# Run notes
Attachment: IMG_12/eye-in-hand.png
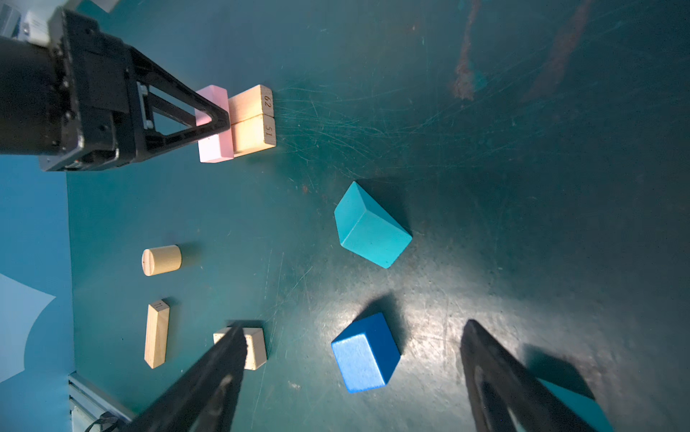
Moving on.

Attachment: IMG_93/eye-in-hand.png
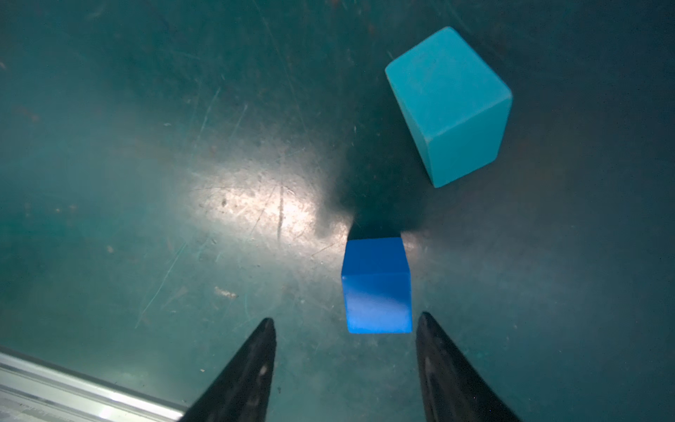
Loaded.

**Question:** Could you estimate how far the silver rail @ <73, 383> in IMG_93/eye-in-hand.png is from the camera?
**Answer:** It's roughly 19.9cm from the lens.

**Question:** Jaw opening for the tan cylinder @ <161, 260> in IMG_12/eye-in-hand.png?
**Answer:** roughly 2.9cm

